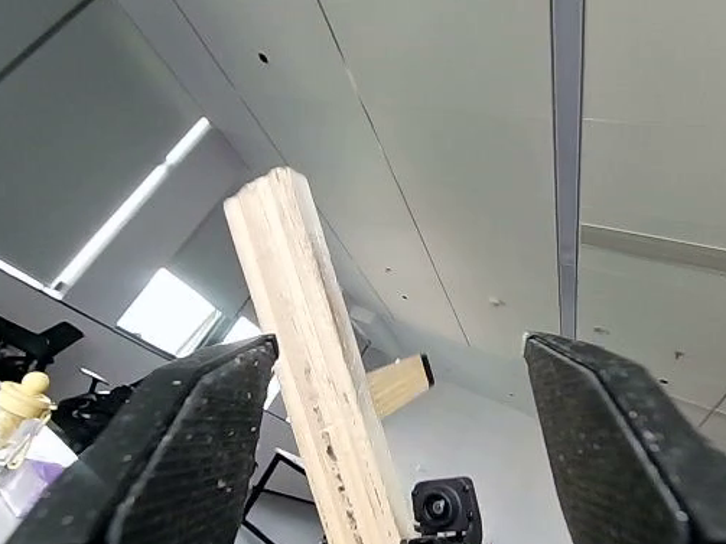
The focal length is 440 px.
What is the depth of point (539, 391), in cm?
9.2
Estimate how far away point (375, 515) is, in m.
0.182
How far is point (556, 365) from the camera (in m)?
0.081
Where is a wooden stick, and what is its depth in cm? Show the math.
Location: (324, 420)
Edge pixels: (289, 418), (369, 393)
Size in pixels = sqrt((369 - 289)**2 + (418 - 393)**2) = 84 px
Real size ~ 3.7 cm
Depth = focal length * real size / size in pixels = 440 * 3.7 / 84 = 19.4 cm
